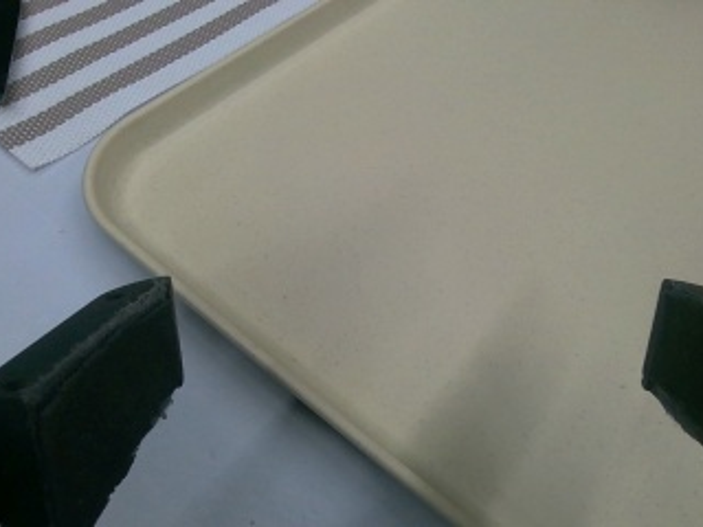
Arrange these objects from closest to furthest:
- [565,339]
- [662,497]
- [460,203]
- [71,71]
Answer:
[662,497], [565,339], [460,203], [71,71]

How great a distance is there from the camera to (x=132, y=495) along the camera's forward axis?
0.119 m

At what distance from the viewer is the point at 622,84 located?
21.2 centimetres

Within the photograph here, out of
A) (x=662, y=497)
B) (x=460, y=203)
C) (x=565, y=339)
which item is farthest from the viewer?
(x=460, y=203)

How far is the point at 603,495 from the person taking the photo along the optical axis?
0.121 m

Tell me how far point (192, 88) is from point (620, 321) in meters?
0.168

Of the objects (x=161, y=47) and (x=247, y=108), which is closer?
(x=247, y=108)

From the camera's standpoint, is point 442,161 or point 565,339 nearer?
point 565,339

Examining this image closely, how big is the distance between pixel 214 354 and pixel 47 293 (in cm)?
5.5

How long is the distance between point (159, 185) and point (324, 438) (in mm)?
101

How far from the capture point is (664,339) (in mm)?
82

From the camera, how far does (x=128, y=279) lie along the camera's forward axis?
0.149 meters

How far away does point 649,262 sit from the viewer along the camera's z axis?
0.160 metres

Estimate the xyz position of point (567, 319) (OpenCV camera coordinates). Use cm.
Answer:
(6.8, 1.8, 14.7)

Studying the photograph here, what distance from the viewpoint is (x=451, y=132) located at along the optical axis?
188mm

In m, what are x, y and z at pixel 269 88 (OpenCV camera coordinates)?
(-0.033, -0.071, 0.194)

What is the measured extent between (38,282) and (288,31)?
13.4 cm

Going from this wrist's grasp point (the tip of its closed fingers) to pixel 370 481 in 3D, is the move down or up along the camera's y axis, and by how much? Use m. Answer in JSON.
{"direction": "down", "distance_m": 0.049}

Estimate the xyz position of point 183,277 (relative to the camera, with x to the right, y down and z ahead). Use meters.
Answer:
(-0.051, 0.004, 0.147)

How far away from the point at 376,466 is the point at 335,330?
0.128 ft

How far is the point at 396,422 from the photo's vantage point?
0.128 metres

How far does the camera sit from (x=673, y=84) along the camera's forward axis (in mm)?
215

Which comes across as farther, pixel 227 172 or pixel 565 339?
pixel 227 172

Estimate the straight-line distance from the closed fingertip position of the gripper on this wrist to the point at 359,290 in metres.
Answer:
0.038

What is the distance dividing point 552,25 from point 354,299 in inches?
7.28

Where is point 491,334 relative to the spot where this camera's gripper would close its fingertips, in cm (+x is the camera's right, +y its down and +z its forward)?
(2.9, 1.4, 3.0)

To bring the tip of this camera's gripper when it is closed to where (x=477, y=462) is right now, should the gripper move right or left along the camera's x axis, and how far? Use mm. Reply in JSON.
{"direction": "right", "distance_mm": 19}
